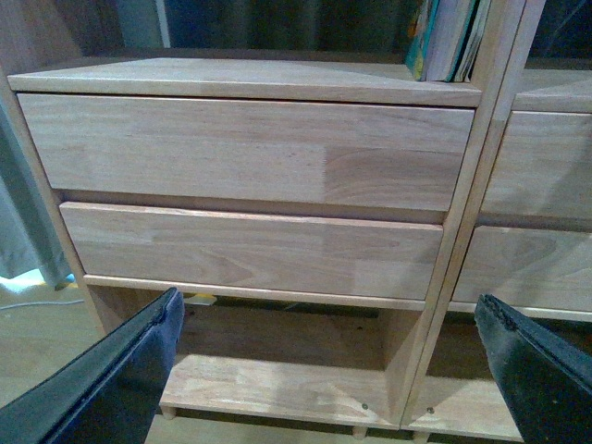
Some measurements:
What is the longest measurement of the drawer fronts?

My estimate is 21.4 inches.

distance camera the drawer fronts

It's about 17.9 inches away.

